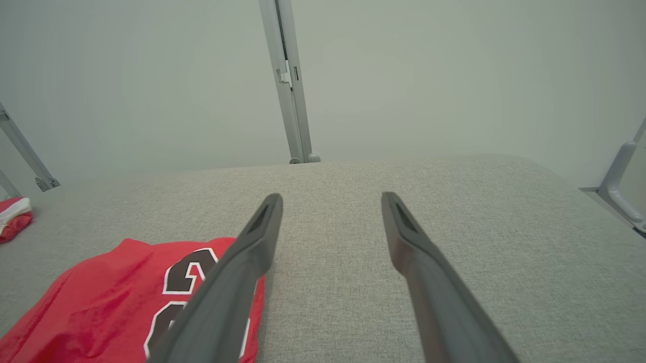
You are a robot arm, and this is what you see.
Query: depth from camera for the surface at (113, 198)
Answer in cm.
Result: The camera is 44 cm from the surface at (113, 198).
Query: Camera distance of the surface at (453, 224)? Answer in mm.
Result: 294 mm.
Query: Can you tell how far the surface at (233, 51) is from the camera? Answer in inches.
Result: I'd estimate 26 in.
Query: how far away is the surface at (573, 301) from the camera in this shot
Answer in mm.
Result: Roughly 201 mm from the viewpoint.
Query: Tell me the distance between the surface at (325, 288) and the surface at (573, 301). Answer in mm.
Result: Estimated: 214 mm.
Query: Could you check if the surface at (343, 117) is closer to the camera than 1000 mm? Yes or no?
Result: Yes.
